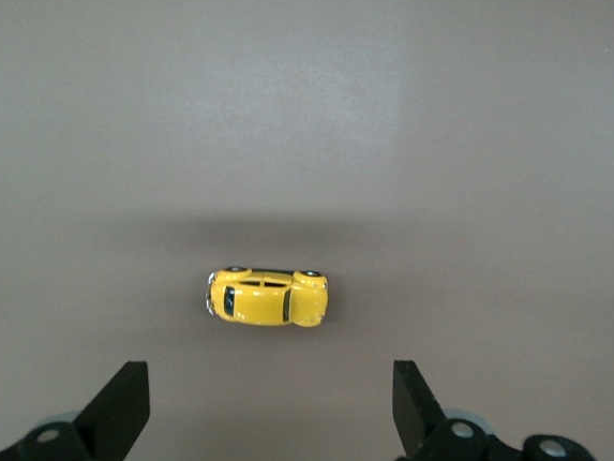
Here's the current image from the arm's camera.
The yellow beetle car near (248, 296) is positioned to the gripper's left.
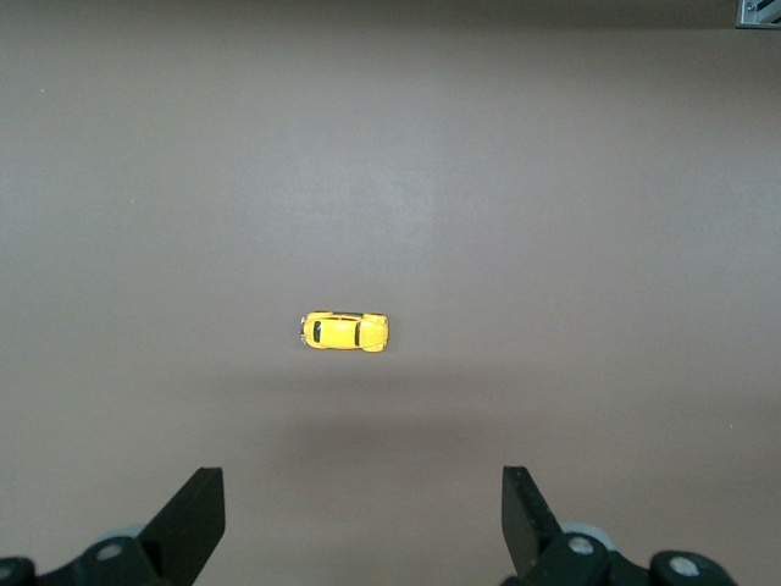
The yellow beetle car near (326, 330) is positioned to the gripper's left.
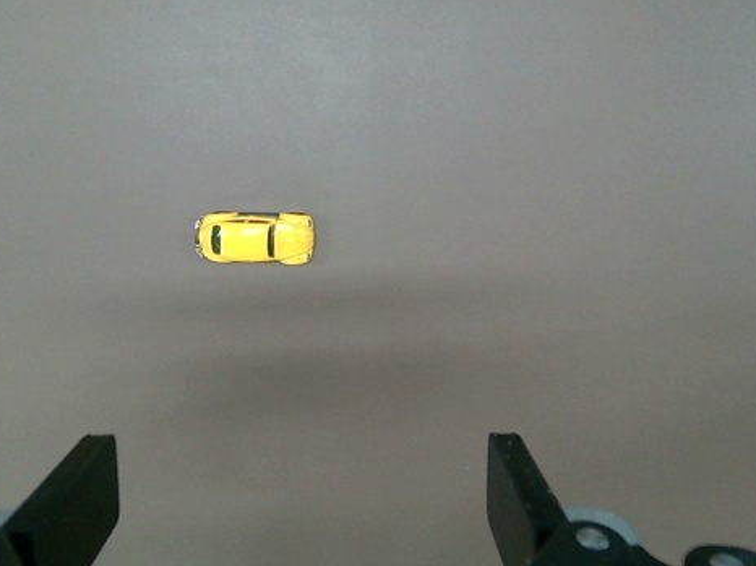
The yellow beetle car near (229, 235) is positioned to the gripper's left.
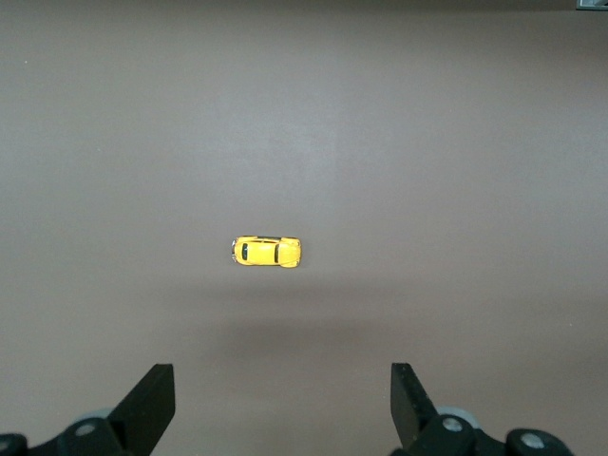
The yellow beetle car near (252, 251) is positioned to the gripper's left.
